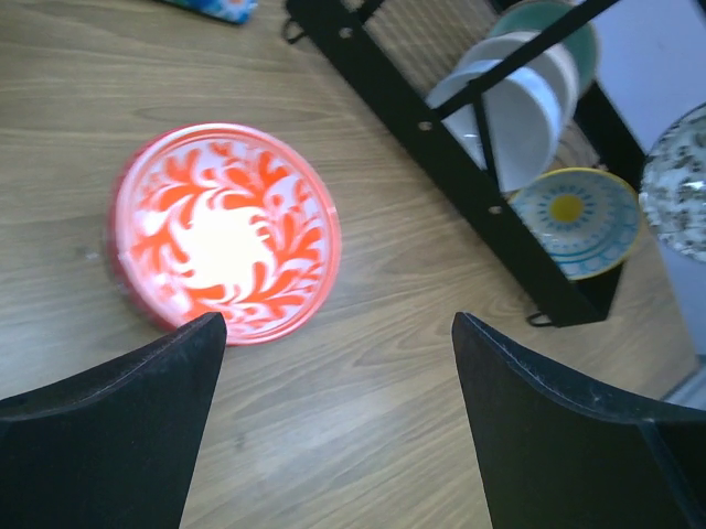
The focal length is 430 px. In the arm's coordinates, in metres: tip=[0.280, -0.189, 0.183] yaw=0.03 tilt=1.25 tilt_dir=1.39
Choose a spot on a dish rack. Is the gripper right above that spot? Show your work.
Dish rack: at (339, 28)
Where the gripper would land: (260, 349)
Gap right in the image ≈ 0.054 m
Gap up in the image ≈ 0.254 m
Image right, in the arm's axes = (cos(yaw), sin(yaw)) = (cos(0.03), sin(0.03)) = (1.000, 0.030)
Image up, in the arm's axes = (-sin(yaw), cos(yaw)) = (-0.030, 1.000)
Move = gap right × image right + gap up × image up = 0.054 × (1.000, 0.030) + 0.254 × (-0.030, 1.000) = (0.046, 0.256) m
Goal = tip + move = (0.280, -0.189) + (0.046, 0.256) = (0.326, 0.067) m
Distance to move = √(0.046² + 0.256²) = 0.260 m
Lined up (within 0.02 m)? 0.260 ≥ 0.02, so no
